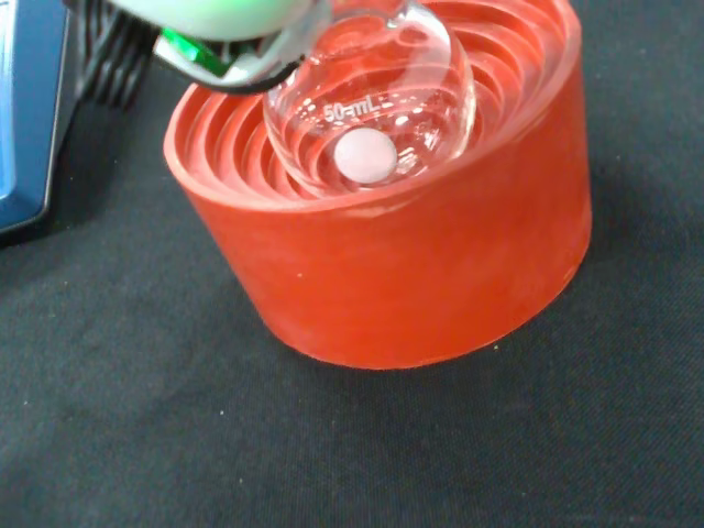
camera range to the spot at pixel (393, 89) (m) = 0.143
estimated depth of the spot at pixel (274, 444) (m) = 0.149
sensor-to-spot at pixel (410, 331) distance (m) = 0.144
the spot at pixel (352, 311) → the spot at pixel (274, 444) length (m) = 0.035
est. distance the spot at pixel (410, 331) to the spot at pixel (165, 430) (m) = 0.064
